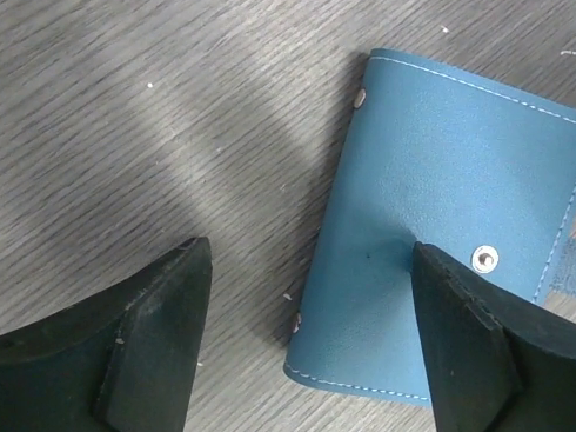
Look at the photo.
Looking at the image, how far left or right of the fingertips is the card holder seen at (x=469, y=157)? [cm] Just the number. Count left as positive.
-4.9
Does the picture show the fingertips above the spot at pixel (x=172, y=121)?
no
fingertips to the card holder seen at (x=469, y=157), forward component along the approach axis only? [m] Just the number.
0.025
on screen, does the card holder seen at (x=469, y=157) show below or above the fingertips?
above
